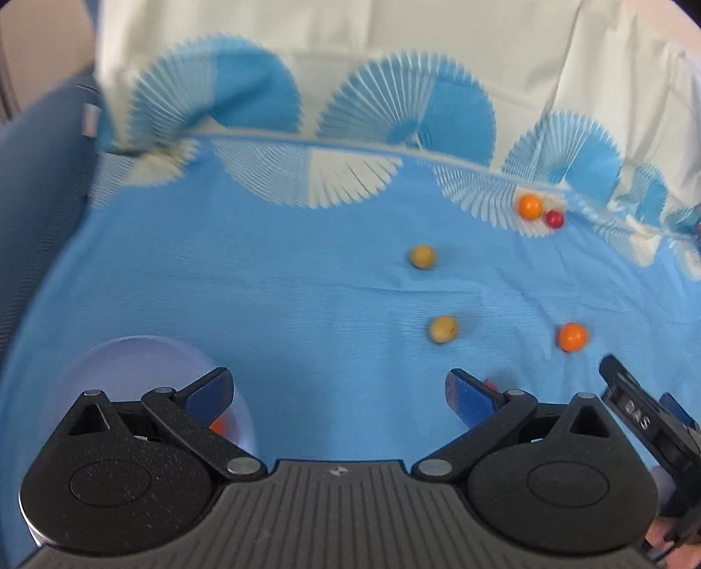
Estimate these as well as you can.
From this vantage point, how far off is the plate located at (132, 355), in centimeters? 23.5 cm
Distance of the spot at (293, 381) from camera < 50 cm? Yep
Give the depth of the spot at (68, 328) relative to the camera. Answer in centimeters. 24.8 cm
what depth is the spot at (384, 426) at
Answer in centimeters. 24.7 cm
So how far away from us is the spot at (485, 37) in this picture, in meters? 0.309 m
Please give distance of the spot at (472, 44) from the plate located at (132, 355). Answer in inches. 21.1 in
